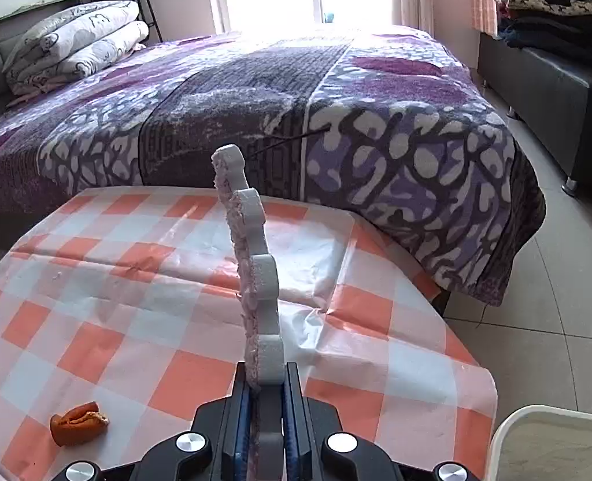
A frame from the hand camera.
Between the spot at pixel <17, 324> and the spot at pixel <383, 214>, the one that comes first in depth is the spot at pixel <17, 324>.
The segment joining the spot at pixel <383, 214> and the spot at pixel <375, 10> has a length of 223 centimetres.
Relative to the camera, the spot at pixel <74, 85> sits at a depth of 117 centimetres.
From the viewpoint of this photo, the spot at pixel <221, 240> is 37 centimetres away.
The spot at pixel <35, 335> sits 29 centimetres from the camera.
Between the spot at pixel <376, 37> and the spot at pixel <375, 10>, the object deeper in the scene is the spot at pixel <375, 10>.
Between the spot at pixel <376, 37> and the spot at pixel <221, 240>, the distance is 100 centimetres.
